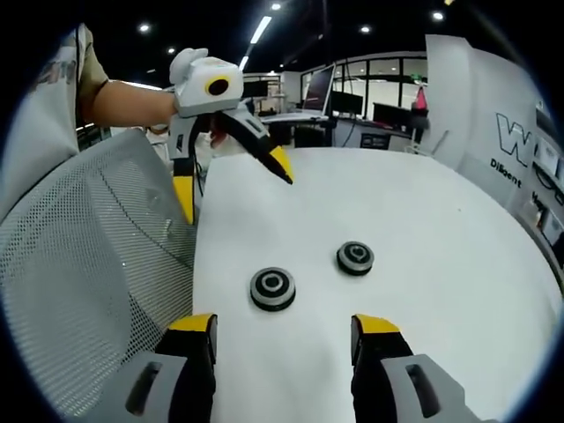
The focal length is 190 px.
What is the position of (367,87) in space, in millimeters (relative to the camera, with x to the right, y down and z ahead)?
(1764, -2872, 2861)

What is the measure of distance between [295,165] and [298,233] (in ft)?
0.882

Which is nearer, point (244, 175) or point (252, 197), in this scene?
point (252, 197)

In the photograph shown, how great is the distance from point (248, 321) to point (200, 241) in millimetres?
131

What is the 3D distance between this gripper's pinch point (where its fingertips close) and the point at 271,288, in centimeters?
3.7

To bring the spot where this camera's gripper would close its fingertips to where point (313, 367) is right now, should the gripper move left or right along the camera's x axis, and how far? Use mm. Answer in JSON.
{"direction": "right", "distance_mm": 19}

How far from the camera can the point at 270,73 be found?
385.7 cm

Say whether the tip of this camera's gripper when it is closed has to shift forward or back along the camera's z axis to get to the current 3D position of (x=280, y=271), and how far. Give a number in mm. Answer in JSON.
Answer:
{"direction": "forward", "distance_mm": 49}

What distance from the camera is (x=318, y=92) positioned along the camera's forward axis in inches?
25.24

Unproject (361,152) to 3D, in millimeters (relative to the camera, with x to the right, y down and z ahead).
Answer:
(287, -262, 613)

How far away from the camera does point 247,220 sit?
26.9 cm

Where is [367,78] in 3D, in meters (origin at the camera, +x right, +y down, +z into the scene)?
(1.772, -3.071, 2.758)

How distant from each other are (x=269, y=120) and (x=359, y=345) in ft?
2.323

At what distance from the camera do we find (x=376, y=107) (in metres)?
2.408

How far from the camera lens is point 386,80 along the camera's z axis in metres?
2.398

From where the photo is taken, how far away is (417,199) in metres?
0.345

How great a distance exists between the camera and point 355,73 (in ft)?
9.805

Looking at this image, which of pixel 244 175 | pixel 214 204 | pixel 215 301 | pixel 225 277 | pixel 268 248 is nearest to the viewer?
pixel 215 301

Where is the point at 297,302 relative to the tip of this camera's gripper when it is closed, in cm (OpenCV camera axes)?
(0.9, 1.4, 4.2)

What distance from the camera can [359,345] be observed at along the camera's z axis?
72mm

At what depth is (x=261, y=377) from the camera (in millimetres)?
109

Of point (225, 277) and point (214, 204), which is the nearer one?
point (225, 277)

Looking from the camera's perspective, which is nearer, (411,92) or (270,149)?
(270,149)

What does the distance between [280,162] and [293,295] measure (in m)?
0.145

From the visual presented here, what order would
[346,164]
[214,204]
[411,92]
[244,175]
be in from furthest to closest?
[411,92] → [346,164] → [244,175] → [214,204]

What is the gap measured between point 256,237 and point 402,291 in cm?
19.3

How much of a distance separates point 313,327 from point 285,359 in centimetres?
3.9
